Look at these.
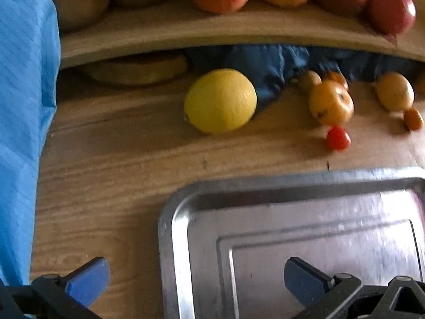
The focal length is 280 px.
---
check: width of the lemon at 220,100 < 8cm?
Yep
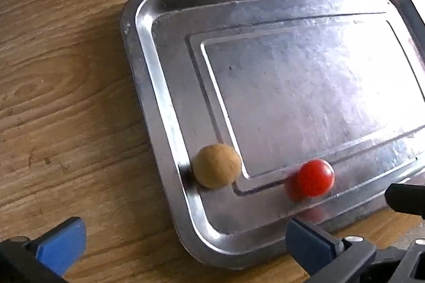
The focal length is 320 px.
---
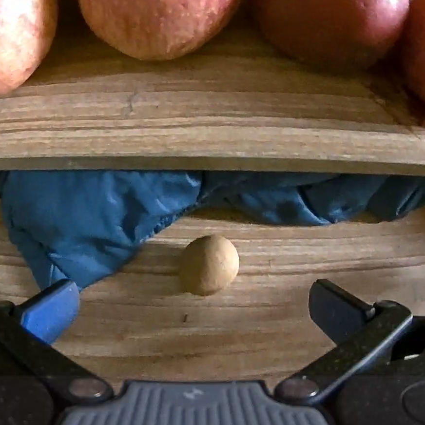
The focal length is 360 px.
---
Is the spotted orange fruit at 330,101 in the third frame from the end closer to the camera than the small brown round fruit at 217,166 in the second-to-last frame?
Nope
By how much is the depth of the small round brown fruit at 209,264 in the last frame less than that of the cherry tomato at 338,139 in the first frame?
7.5cm
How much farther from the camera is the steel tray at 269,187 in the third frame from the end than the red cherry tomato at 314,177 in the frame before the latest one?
3.3cm
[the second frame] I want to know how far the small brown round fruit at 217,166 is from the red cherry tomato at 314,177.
About 6.1cm
